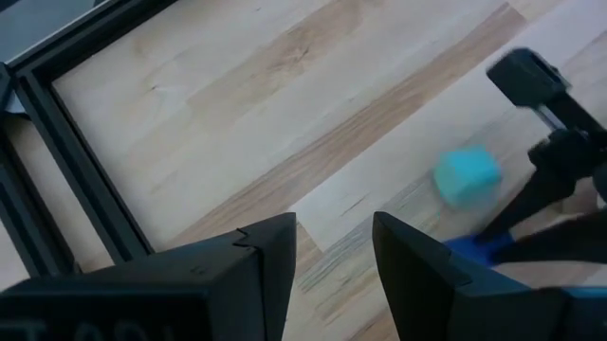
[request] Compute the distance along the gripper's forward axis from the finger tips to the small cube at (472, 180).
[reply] Approximately 10.4 cm
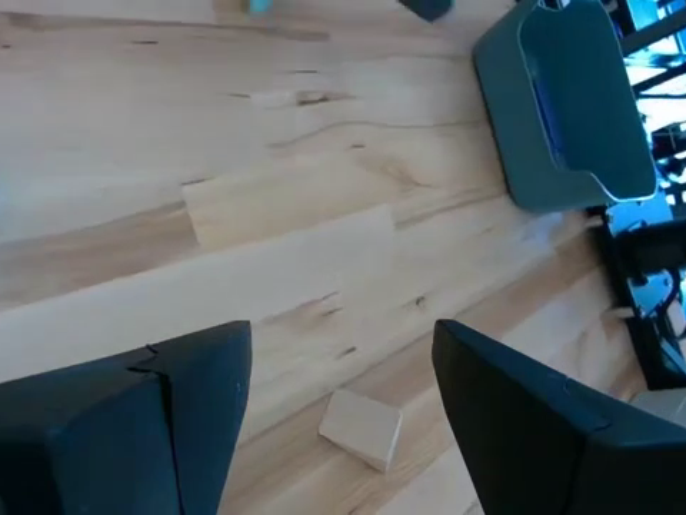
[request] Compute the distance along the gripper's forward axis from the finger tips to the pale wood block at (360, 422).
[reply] Approximately 11.8 cm
